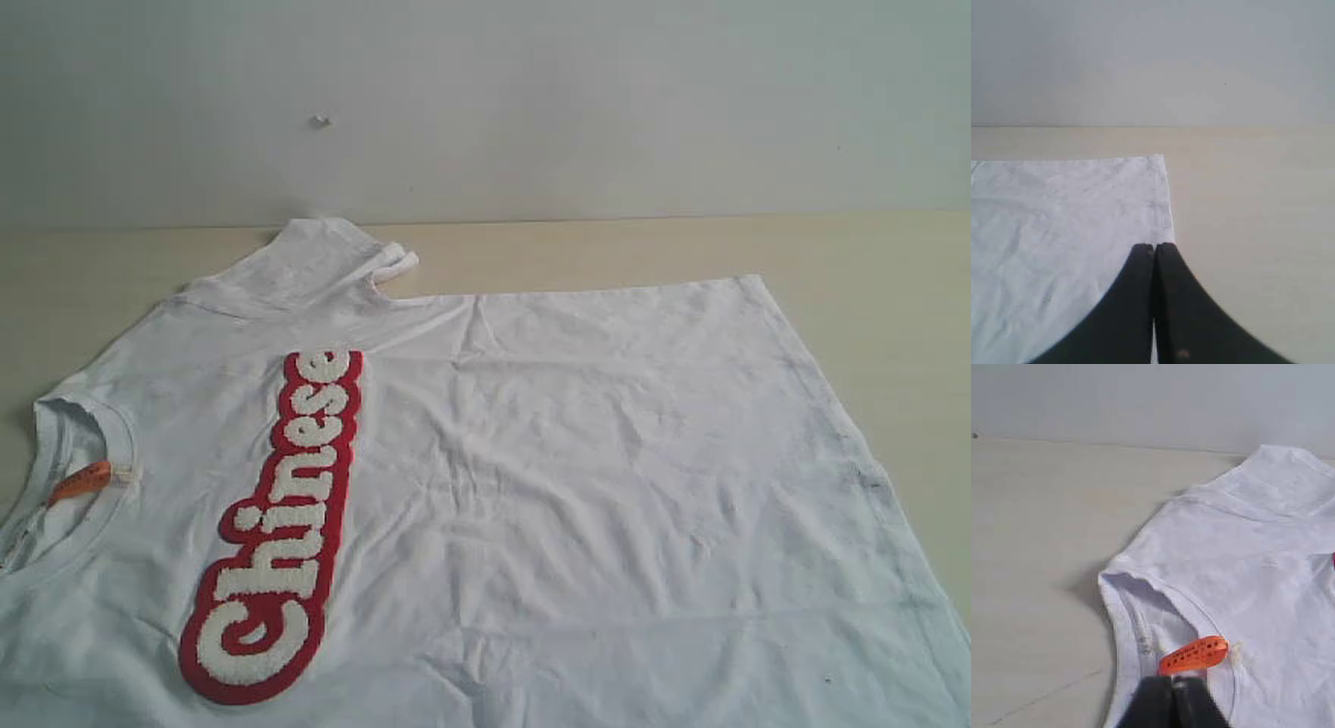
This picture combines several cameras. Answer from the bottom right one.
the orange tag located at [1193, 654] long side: 5 cm
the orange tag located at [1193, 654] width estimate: 2 cm
